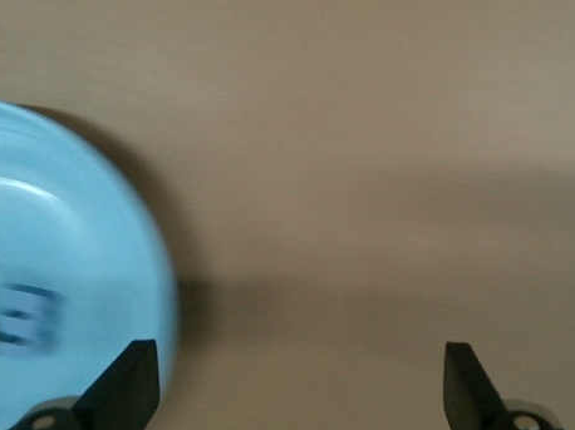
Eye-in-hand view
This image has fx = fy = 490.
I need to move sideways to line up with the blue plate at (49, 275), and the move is 135 millimetres left.
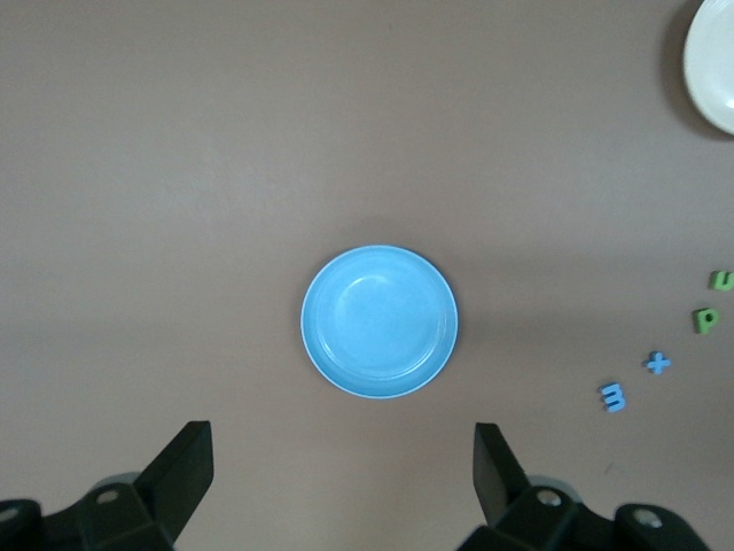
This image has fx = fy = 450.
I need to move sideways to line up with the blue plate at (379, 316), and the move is 21 millimetres right.
